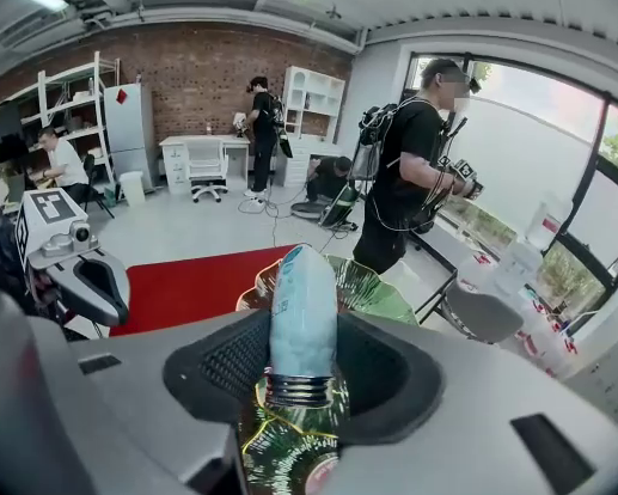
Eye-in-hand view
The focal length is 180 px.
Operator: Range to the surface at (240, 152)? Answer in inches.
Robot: approximately 90.6 inches
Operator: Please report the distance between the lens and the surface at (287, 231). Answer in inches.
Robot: approximately 80.3 inches
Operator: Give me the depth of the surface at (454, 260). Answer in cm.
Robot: approximately 188.0 centimeters
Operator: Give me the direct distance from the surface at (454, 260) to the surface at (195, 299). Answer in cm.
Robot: approximately 251.6 centimeters
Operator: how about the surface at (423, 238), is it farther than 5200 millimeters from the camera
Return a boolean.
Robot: false
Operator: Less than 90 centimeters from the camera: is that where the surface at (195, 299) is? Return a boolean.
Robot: true
